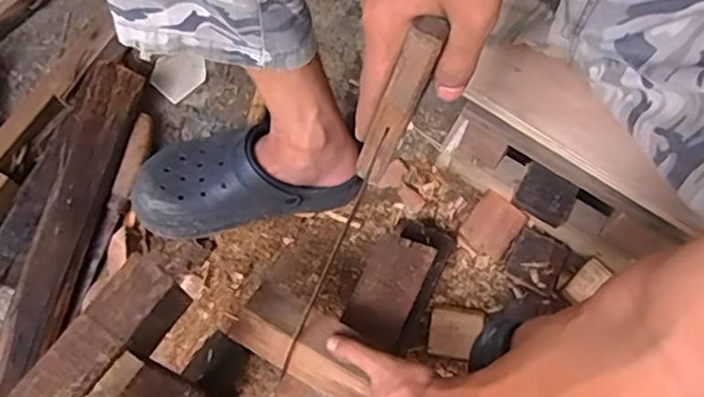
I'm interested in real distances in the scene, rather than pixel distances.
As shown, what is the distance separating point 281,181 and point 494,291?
28.5cm

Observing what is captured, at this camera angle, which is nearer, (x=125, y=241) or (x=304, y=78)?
(x=304, y=78)

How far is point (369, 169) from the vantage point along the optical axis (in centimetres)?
39.2

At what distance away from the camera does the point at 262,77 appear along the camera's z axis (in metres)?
0.613

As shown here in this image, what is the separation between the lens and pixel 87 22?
35.70 inches

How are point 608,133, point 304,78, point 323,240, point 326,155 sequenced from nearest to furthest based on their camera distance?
point 608,133 → point 304,78 → point 326,155 → point 323,240

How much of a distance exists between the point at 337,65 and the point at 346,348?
0.444m

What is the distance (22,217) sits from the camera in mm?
723

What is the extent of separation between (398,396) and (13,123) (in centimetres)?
60.7

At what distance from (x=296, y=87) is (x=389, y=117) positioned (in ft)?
0.931

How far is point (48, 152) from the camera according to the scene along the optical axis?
0.741 metres

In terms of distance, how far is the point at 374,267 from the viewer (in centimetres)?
65.8

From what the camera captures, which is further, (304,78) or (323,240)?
(323,240)

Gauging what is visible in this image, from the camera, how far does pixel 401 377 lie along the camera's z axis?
0.530m

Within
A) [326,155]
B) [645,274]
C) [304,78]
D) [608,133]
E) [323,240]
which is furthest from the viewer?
[323,240]

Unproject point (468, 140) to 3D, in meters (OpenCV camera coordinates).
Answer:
(0.137, -0.068, 0.715)

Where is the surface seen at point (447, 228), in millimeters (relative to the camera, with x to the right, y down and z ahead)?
(119, 37, 756)

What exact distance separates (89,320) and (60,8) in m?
0.674

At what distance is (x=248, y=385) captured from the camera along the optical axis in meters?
0.699

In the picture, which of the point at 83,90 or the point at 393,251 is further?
the point at 83,90

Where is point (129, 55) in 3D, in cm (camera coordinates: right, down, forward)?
(-32.3, -20.8, 88.2)

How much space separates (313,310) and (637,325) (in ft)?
1.120

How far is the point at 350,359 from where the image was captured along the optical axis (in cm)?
54.7
